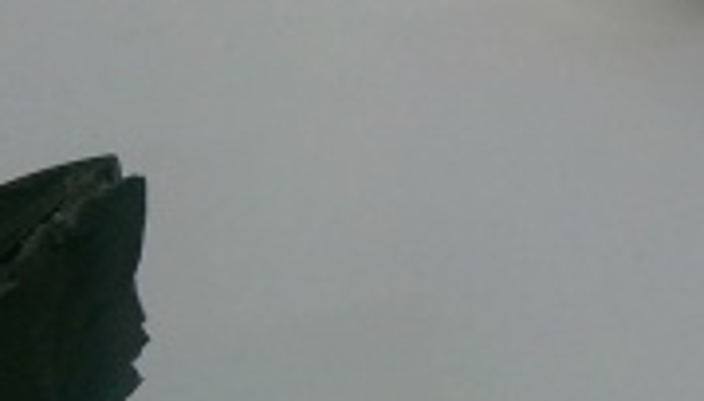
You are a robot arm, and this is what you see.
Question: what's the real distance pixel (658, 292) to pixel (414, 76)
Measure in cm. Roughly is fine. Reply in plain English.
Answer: As the crow flies, pixel (658, 292) to pixel (414, 76) is 13 centimetres.

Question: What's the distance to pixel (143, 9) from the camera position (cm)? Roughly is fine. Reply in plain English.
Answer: The depth of pixel (143, 9) is 37 centimetres.

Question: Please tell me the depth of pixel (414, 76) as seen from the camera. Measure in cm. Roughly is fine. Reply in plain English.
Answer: From the viewpoint of this photo, pixel (414, 76) is 32 centimetres away.

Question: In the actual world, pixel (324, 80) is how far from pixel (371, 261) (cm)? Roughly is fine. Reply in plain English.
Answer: The distance of pixel (324, 80) from pixel (371, 261) is about 10 centimetres.

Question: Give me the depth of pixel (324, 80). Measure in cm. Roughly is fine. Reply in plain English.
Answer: The depth of pixel (324, 80) is 32 centimetres.

